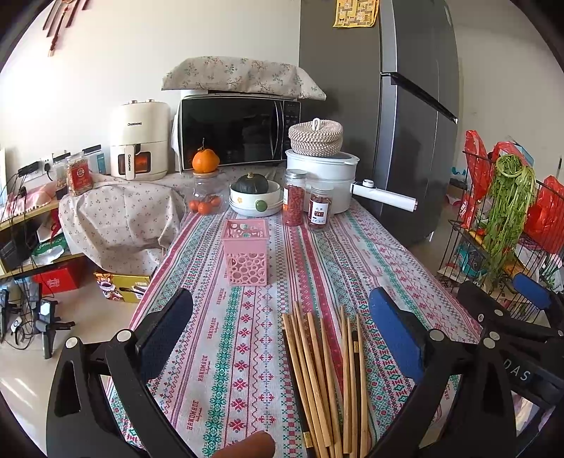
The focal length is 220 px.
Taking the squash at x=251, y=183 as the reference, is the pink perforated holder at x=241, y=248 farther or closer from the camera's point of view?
Closer
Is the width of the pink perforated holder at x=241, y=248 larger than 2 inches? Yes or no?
Yes
